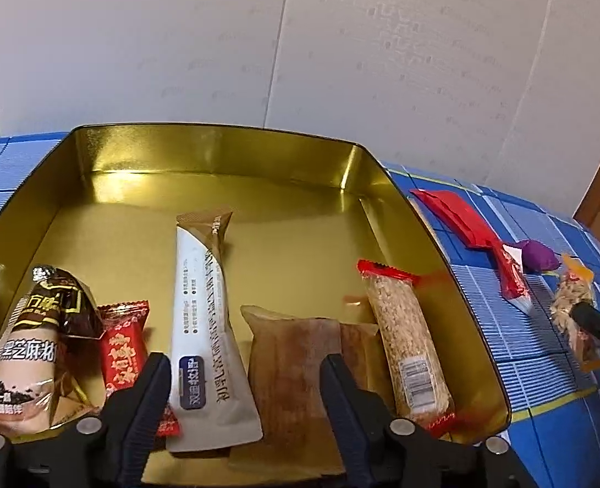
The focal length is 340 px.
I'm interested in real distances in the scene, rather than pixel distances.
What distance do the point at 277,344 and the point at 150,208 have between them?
17.0 centimetres

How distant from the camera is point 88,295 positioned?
152 mm

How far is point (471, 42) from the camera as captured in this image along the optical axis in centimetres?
37.2

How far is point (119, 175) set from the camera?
11.24 inches

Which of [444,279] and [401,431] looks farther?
[444,279]

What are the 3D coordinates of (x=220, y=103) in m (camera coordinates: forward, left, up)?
(0.392, 0.094, 0.178)

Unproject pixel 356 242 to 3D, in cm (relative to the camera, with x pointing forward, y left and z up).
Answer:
(28.2, -4.7, 0.1)

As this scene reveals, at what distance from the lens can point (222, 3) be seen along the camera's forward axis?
0.310 m

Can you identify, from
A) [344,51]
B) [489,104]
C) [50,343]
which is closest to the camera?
[50,343]

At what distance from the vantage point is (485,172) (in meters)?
0.522

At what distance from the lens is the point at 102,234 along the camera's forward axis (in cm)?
22.3

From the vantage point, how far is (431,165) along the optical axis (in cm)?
49.8

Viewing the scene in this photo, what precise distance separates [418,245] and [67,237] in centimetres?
25.9

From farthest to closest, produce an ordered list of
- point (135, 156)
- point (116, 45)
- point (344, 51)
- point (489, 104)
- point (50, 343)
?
point (489, 104) > point (344, 51) > point (116, 45) > point (135, 156) > point (50, 343)

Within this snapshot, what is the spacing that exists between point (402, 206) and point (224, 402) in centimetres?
19.0

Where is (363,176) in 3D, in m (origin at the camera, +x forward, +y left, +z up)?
(0.315, -0.062, 0.064)

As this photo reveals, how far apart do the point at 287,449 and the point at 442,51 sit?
480mm

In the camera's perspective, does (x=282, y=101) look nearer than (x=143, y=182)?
No

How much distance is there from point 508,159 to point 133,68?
597mm

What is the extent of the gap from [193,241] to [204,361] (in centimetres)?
8.8

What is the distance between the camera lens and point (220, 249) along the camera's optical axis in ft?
0.693

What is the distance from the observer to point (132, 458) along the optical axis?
2.38 inches
